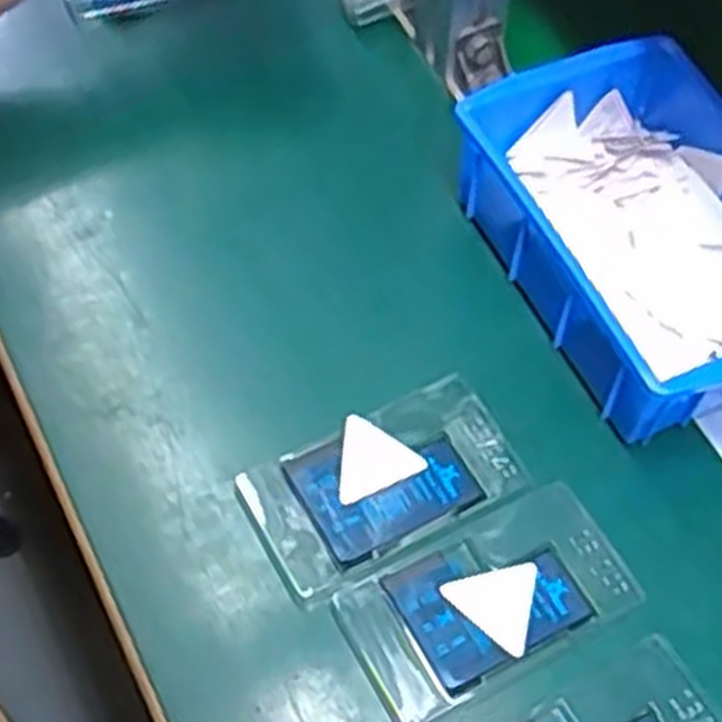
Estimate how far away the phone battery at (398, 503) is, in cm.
50.8
